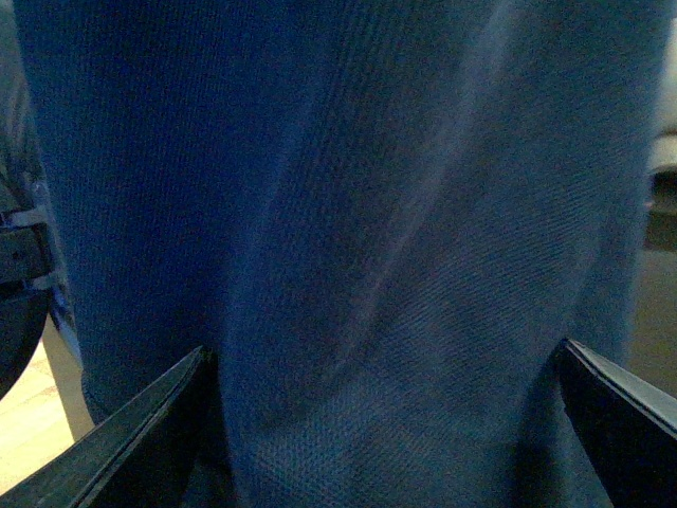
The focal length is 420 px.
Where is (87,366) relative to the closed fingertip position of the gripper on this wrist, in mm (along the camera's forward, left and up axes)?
(3, 70, -4)

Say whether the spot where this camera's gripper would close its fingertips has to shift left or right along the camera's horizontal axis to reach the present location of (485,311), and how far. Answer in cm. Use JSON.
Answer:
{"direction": "right", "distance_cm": 2.3}

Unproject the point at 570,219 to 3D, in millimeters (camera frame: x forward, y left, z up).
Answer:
(90, -50, 8)

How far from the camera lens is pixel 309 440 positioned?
2.96 inches

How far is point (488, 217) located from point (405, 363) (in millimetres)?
34

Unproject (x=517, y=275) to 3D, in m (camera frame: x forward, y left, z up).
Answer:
(0.088, -0.038, -0.003)

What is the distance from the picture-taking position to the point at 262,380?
0.08 metres

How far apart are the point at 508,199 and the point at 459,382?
40mm

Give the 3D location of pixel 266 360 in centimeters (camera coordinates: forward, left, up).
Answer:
(7.6, 1.3, -1.8)

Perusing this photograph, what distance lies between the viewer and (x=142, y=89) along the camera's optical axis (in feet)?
0.27

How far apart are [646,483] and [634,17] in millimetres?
87

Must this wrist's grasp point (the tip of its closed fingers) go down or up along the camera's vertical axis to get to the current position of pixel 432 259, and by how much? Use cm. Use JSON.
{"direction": "up", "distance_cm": 2.2}

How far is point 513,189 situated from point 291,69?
0.164ft

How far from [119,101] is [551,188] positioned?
0.09 metres

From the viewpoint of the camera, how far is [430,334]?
0.279 ft

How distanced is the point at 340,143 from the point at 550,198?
1.98 inches

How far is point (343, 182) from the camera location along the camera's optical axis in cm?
6.5

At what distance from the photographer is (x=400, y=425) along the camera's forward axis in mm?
82

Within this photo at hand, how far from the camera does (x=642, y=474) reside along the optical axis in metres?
0.07

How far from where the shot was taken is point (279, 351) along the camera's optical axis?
75mm

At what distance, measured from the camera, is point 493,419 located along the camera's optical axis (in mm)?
95

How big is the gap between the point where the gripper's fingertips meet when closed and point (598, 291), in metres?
0.06
